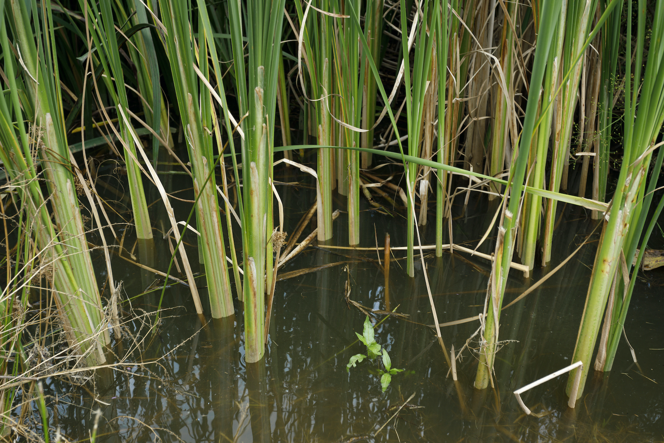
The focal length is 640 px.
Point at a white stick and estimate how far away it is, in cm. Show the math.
Pixel: (548, 378)
Opposite edges: (517, 399), (582, 370)
Span in pixels = sqrt((582 - 517)^2 + (399 - 370)^2) = 71 px
Physical span: about 11.1 cm
Distance from the camera = focal length * physical span / span in pixels = 640 * 11.1 / 71 = 100.1 cm
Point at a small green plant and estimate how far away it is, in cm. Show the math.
Pixel: (373, 354)
Opposite edges: (364, 320), (389, 384)
Span in pixels = sqrt((389 - 364)^2 + (384 - 320)^2) = 69 px
Physical span: about 12.4 cm
Distance from the camera = focal length * physical span / span in pixels = 640 * 12.4 / 69 = 115.0 cm
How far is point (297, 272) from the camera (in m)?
1.412
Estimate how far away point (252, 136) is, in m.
0.978
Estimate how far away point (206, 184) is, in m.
1.119
